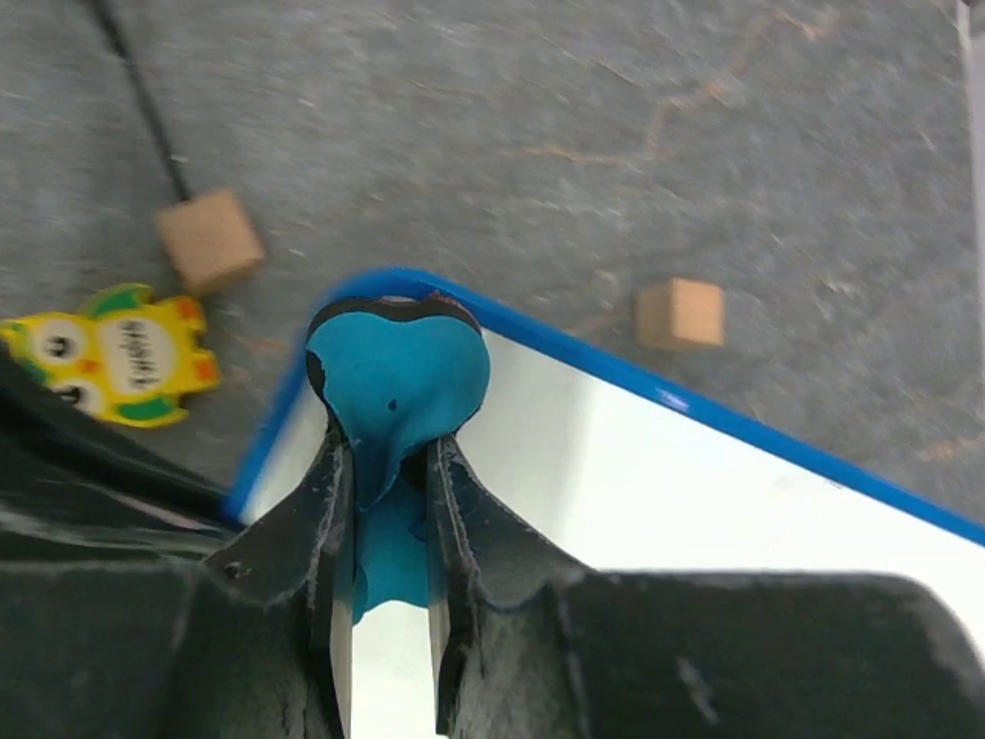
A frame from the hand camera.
Hey, is the hand aimed at the wooden block located at (207, 234) to within about 0.04 meters?
1) No 2) Yes
1
State the lateral offset of the yellow owl toy with respect to the gripper tips.
1) 0.10 meters to the right 2) 0.10 meters to the left
2
how much further does the gripper need to advance to be level with the wooden block located at (207, 234)
1) 0.06 meters 2) 0.23 meters 3) 0.12 meters
3
Distance the end effector must still advance to draw even with the yellow owl toy?
1) 0.08 meters 2) 0.04 meters
1
